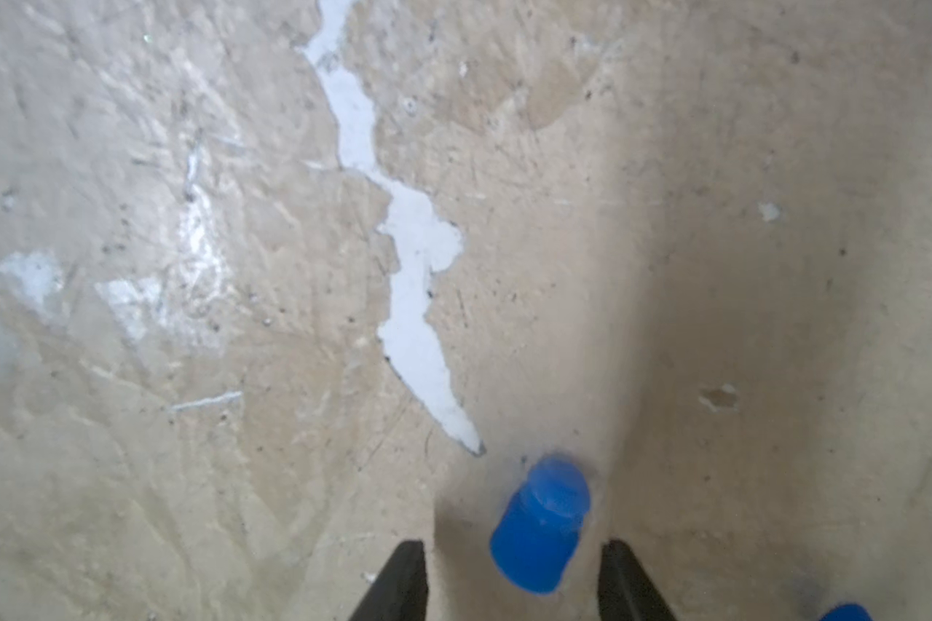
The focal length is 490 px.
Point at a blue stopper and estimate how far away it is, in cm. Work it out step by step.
Location: (535, 538)
Edge pixels: (507, 505), (577, 540)
Apparent size = √((577 - 507)² + (540 - 505)²) = 78 px
Physical size ≈ 1.5 cm
Depth = focal length · physical size / apparent size = 490 · 1.5 / 78 = 9.4 cm
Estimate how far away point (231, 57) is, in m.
0.075
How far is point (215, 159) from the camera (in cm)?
7.9
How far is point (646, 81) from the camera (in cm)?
8.4
